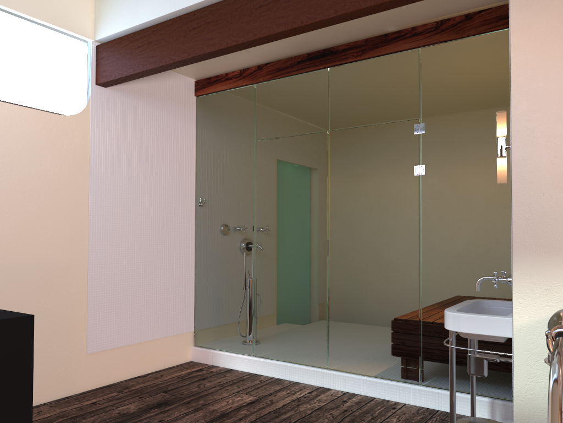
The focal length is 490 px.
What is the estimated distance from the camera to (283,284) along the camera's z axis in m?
3.82

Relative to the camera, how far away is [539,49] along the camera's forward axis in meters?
1.92

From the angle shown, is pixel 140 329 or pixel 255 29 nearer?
pixel 255 29

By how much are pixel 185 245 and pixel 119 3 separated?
1.94 m

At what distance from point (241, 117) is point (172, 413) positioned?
7.77ft

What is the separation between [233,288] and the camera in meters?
4.10

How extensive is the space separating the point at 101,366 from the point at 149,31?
2394 millimetres

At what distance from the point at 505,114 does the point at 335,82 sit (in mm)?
1628

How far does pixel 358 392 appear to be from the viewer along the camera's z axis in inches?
136

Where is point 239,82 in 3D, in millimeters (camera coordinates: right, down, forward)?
(-350, -1247, 4110)

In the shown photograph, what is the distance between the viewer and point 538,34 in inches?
75.9

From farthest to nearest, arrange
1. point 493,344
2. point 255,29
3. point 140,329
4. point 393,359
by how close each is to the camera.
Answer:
point 140,329 → point 393,359 → point 493,344 → point 255,29

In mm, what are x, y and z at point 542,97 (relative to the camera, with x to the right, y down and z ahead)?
(1022, -522, 1904)

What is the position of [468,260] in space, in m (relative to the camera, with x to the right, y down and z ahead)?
(1.17, 0.19, 3.04)

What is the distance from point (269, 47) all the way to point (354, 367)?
2.44 metres

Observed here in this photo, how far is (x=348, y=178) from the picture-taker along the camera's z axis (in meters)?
3.51

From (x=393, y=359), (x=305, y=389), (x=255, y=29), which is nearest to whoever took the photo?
(x=255, y=29)

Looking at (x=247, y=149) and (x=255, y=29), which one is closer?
(x=255, y=29)

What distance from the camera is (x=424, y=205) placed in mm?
3196

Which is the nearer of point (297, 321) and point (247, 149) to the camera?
point (297, 321)

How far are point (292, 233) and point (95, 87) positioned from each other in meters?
1.81

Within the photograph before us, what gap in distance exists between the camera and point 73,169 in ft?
11.1

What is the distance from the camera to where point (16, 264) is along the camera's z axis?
306 cm
